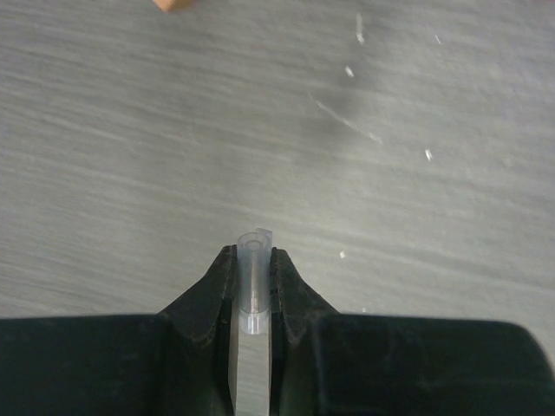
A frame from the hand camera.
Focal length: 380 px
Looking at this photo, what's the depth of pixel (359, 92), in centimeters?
17.4cm
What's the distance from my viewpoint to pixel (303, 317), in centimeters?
7.8cm
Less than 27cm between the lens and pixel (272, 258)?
Yes
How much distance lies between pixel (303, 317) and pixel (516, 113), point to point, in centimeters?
15.1cm
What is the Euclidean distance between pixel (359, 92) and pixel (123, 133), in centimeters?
12.4cm
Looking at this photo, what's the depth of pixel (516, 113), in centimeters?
17.1cm
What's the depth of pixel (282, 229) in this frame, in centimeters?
21.7cm
